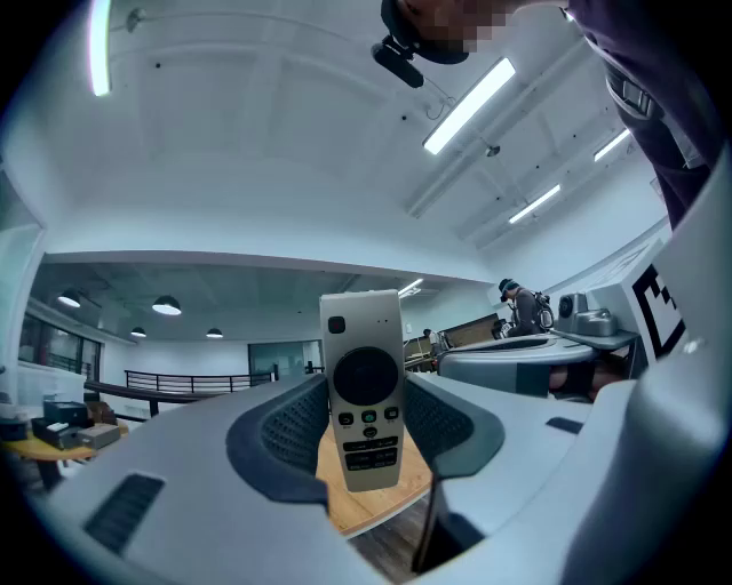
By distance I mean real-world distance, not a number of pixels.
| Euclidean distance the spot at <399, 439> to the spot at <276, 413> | 8.4 cm |
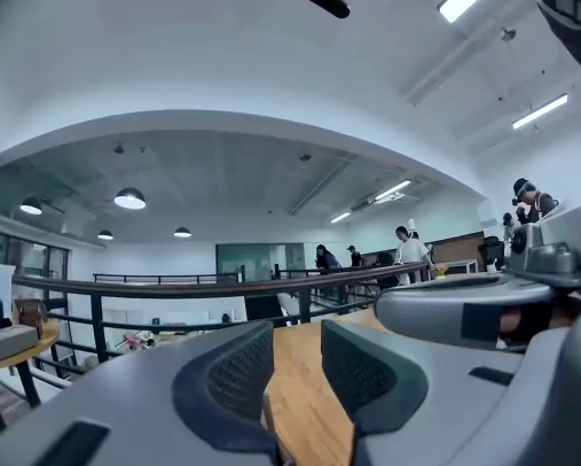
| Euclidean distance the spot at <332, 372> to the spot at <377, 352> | 4.8 cm |
